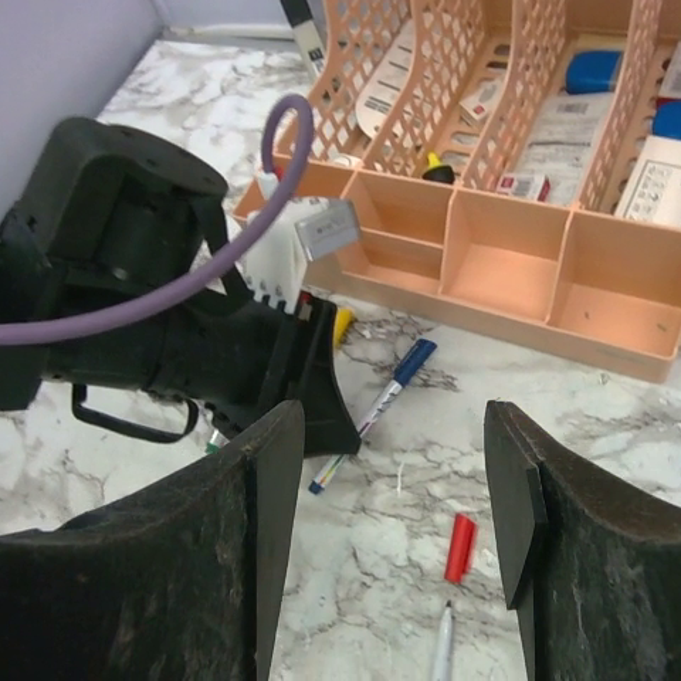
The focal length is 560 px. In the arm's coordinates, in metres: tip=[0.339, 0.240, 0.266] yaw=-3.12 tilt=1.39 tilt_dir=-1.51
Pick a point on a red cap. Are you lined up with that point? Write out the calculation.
Red cap: at (466, 528)
Going straight down, the gripper lands at: (497, 551)
Error right in the image ≈ -0.019 m
Error up in the image ≈ 0.013 m
Image right, in the arm's axes = (cos(yaw), sin(yaw)) = (cos(-3.12), sin(-3.12)) = (-1.000, -0.022)
Image up, in the arm's axes = (-sin(yaw), cos(yaw)) = (0.022, -1.000)
Move = error right * image right + error up * image up = -0.019 * (-1.000, -0.022) + 0.013 * (0.022, -1.000) = (0.019, -0.013) m
Target = tip + move = (0.339, 0.240) + (0.019, -0.013) = (0.358, 0.227) m
Distance to move = sqrt(0.019^2 + (-0.013)^2) = 0.023 m
Lined up (within 0.02 m)? 0.023 >= 0.02, so no
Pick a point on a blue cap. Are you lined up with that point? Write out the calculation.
Blue cap: at (422, 351)
Going straight down, the gripper lands at: (497, 551)
Error right in the image ≈ -0.043 m
Error up in the image ≈ 0.142 m
Image right, in the arm's axes = (cos(yaw), sin(yaw)) = (cos(-3.12), sin(-3.12)) = (-1.000, -0.022)
Image up, in the arm's axes = (-sin(yaw), cos(yaw)) = (0.022, -1.000)
Move = error right * image right + error up * image up = -0.043 * (-1.000, -0.022) + 0.142 * (0.022, -1.000) = (0.046, -0.141) m
Target = tip + move = (0.339, 0.240) + (0.046, -0.141) = (0.385, 0.099) m
Distance to move = sqrt(0.046^2 + (-0.141)^2) = 0.148 m
Lined up (within 0.02 m)? 0.148 >= 0.02, so no
